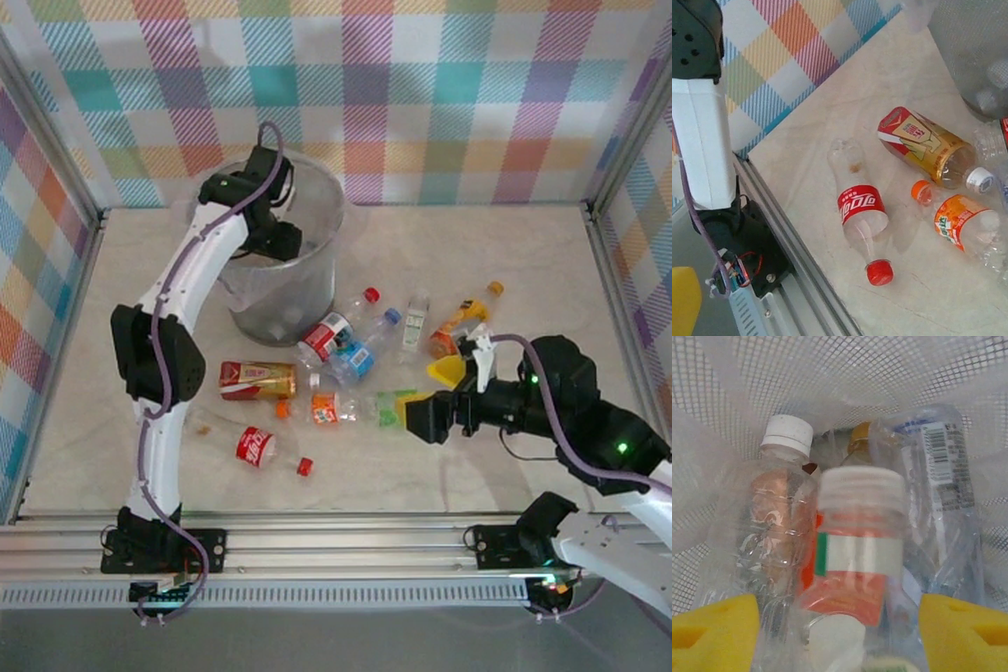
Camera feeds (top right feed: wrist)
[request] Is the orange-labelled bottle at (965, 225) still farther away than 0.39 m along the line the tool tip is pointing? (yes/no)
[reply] No
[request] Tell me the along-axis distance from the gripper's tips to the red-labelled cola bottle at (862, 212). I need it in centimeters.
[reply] Roughly 27.4 cm
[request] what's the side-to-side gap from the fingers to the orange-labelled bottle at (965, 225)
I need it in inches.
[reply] 4.5 in right
